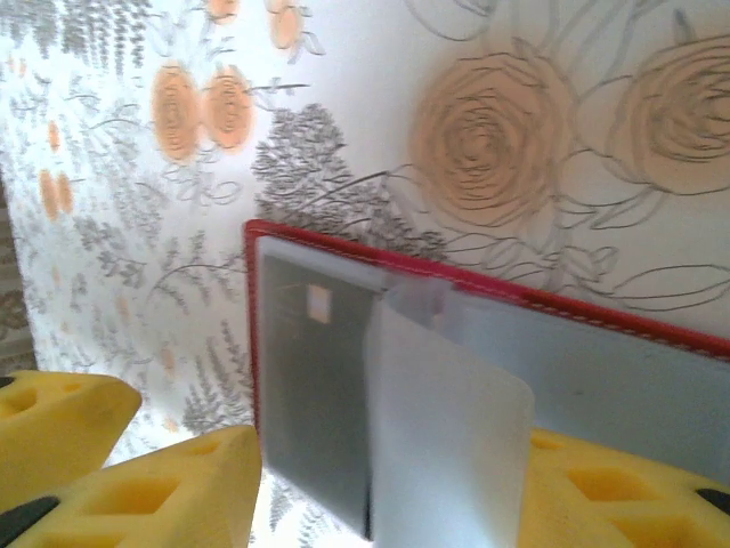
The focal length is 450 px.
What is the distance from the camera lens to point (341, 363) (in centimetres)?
13.7

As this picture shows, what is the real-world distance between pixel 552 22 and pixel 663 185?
1.54 inches

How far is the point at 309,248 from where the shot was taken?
143 millimetres

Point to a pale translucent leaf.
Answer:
(451, 434)

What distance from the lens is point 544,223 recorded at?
0.319ft

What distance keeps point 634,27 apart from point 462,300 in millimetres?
66

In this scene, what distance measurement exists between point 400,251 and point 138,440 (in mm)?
274

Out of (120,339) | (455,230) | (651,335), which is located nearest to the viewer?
(651,335)

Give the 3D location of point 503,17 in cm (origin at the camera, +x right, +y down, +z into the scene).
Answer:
(2.9, -5.5, 9.5)

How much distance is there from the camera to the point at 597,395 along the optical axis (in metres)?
0.10

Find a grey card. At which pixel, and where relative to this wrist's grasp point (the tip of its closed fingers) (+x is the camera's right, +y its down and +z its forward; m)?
(315, 401), offset (-0.019, 0.007, 0.056)

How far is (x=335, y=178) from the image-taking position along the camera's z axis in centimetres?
13.6

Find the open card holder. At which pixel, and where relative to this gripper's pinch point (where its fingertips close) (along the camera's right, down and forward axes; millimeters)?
[456,280], offset (21, -34, 21)

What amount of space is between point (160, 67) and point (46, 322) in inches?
13.32

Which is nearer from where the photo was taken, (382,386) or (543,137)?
(543,137)

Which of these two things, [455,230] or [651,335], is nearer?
[651,335]

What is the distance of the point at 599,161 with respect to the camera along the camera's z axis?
0.09 m

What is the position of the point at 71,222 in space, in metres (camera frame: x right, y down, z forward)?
(-0.210, -0.037, 0.312)

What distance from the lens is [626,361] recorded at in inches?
3.59

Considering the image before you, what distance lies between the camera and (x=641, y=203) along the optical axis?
8.4 centimetres
